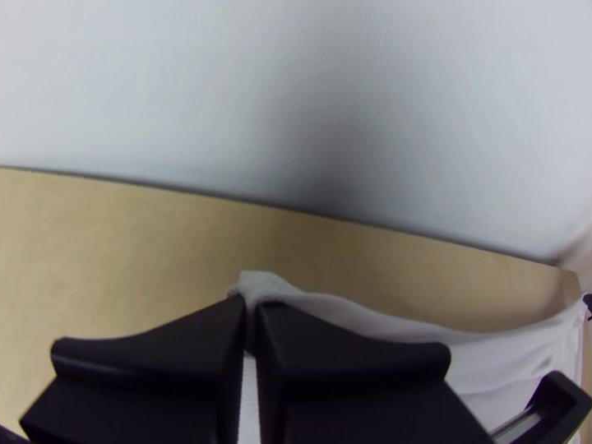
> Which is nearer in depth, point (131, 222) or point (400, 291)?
point (131, 222)
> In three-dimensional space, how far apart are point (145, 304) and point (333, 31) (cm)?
17.0cm
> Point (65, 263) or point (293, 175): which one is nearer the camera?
point (65, 263)
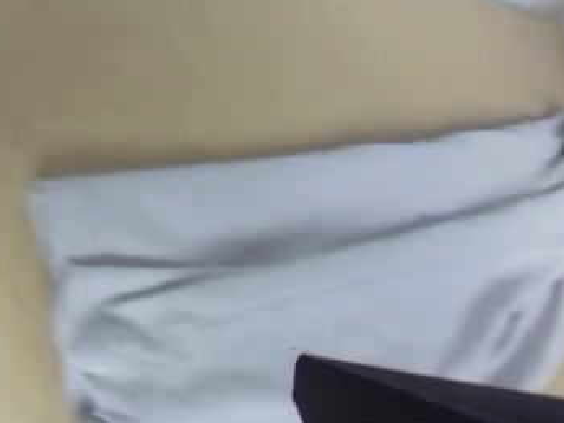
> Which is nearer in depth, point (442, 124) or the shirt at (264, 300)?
the shirt at (264, 300)
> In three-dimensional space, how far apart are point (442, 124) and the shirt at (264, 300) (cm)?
23.6cm
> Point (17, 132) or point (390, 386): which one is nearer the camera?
point (390, 386)
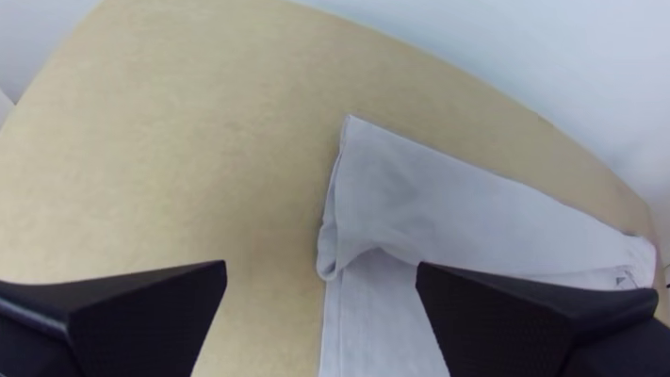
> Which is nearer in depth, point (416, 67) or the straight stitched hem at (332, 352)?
the straight stitched hem at (332, 352)
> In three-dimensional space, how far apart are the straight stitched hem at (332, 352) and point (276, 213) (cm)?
9.4cm
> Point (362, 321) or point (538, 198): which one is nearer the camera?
point (362, 321)
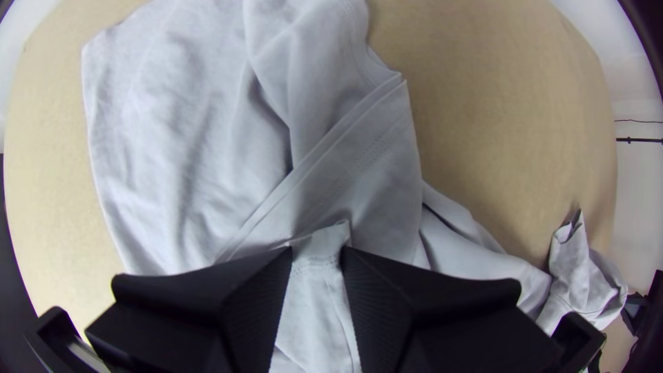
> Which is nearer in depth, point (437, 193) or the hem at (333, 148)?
the hem at (333, 148)
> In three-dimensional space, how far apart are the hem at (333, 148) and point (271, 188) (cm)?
4.0cm
